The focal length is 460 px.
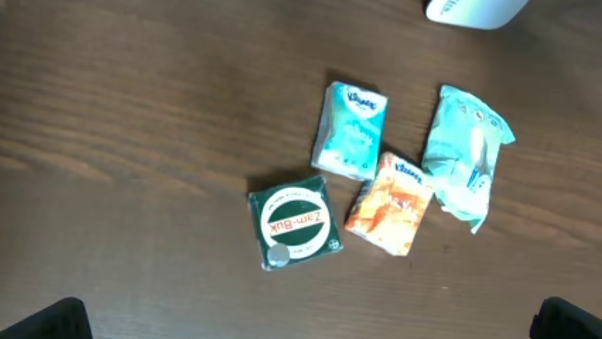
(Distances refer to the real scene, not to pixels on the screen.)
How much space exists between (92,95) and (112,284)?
0.151 metres

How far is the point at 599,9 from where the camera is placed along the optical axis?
19.73 inches

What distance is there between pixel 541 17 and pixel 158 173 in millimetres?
422

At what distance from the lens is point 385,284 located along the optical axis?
1.293 ft

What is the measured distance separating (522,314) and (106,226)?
1.207 feet

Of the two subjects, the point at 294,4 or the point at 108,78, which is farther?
the point at 294,4

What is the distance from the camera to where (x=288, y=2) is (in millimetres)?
423

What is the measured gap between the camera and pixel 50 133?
1.183 ft

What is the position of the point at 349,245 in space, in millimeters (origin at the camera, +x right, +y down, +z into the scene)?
(42, 65, 394)

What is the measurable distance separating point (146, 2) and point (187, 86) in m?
0.084

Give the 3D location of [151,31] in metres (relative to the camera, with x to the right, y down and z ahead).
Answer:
(-0.127, -0.118, 0.392)

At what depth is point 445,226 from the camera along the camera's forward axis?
415mm

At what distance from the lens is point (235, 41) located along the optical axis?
40.6 cm

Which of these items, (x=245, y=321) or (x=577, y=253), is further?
(x=577, y=253)

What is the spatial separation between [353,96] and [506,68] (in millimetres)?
186

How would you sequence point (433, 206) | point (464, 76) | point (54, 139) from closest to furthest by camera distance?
point (54, 139) → point (433, 206) → point (464, 76)

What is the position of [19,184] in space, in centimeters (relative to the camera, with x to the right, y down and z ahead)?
(-21.4, 1.1, 35.0)

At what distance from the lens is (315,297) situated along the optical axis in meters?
0.380

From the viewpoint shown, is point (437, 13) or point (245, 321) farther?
point (437, 13)

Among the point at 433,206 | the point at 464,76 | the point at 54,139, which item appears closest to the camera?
the point at 54,139

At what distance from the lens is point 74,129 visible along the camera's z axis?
36.5 cm

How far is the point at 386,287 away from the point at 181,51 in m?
0.268

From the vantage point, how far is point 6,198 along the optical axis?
0.346 meters
